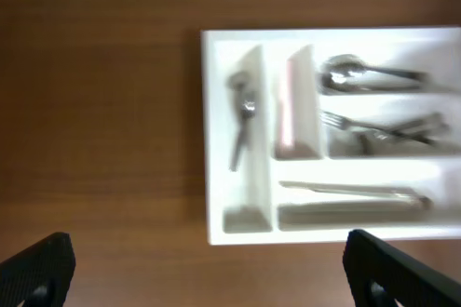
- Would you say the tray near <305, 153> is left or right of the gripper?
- Right.
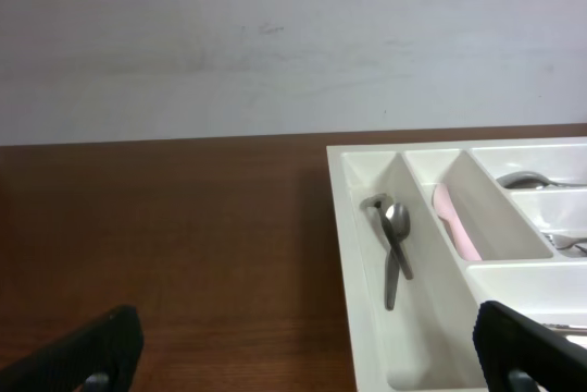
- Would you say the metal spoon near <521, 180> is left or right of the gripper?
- Right.
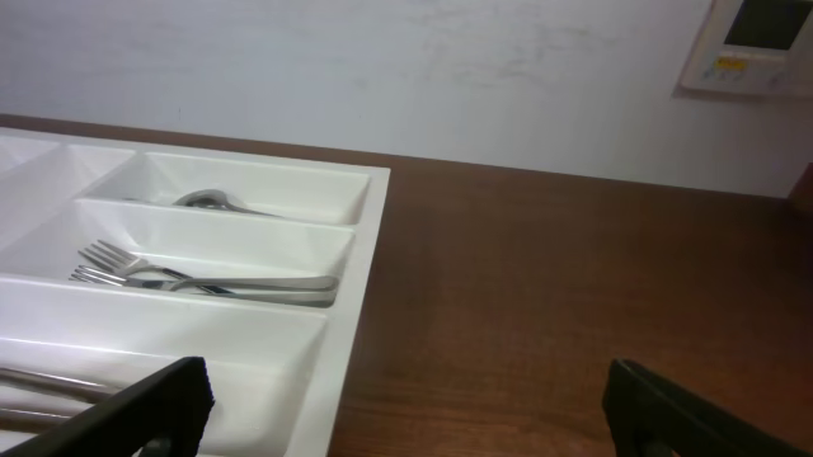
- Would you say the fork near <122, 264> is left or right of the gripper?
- Left.
